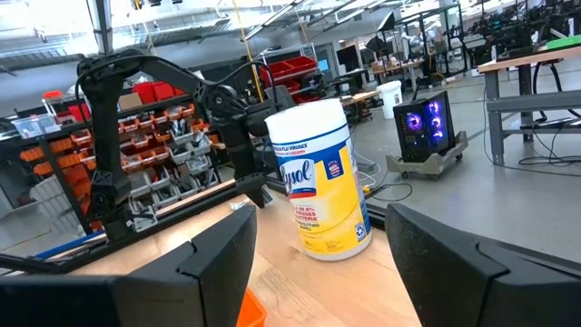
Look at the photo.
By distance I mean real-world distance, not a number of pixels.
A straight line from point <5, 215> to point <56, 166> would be 9.6ft long.
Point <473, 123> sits 10.5ft from the camera.
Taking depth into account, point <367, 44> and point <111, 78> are 15.6ft apart.
